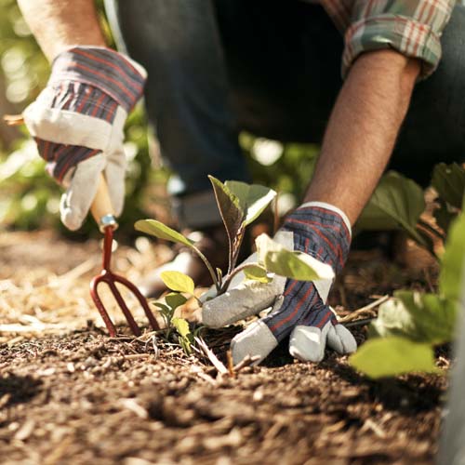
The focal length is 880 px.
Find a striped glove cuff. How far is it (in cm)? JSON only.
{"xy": [101, 73], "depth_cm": 107.2}
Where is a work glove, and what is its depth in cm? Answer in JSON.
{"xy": [85, 125], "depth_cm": 104.2}
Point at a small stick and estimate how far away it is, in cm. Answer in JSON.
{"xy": [364, 309], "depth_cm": 108.0}
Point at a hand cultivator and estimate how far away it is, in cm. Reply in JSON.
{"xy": [106, 273], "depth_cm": 105.5}
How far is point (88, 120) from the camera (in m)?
1.044
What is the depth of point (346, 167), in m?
1.008
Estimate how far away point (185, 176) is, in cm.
140.9
